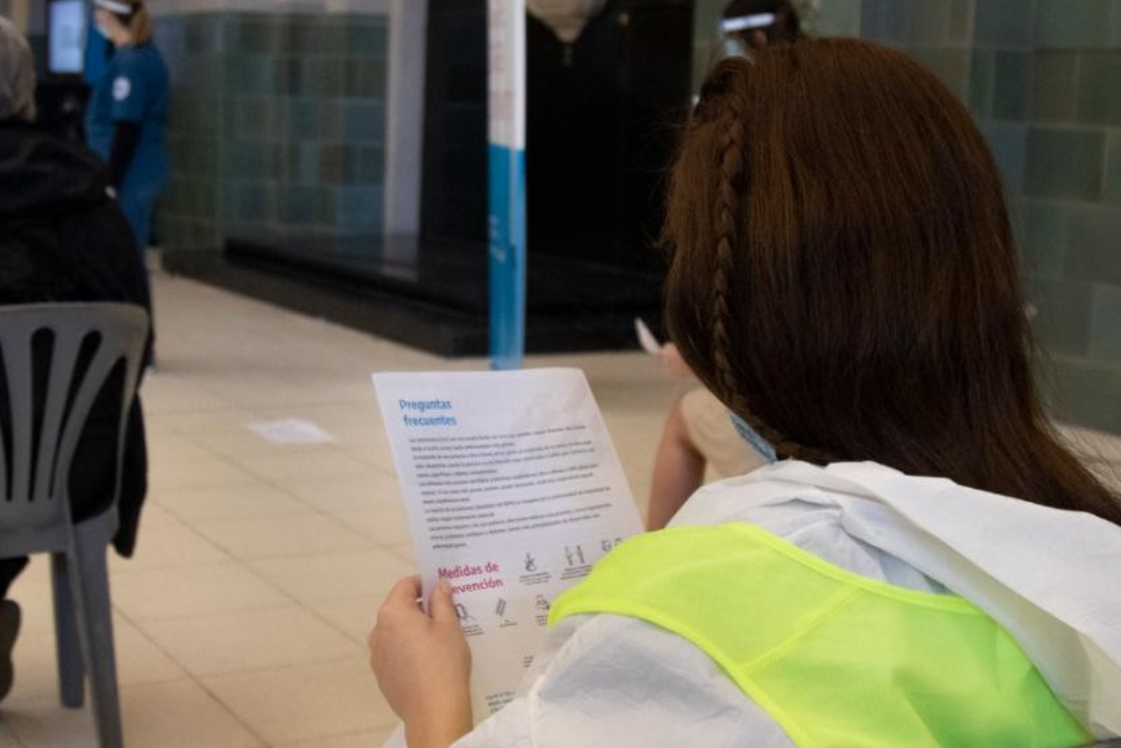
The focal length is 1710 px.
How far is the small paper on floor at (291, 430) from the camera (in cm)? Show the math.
Endpoints: (252, 431), (327, 432)
Physical span ≈ 26.0 cm
Span in the image = √((327 - 252)² + (432 - 431)²) = 75 px
Depth = focal length × physical span / span in the image = 1710 × 26.0 / 75 = 592.8 cm
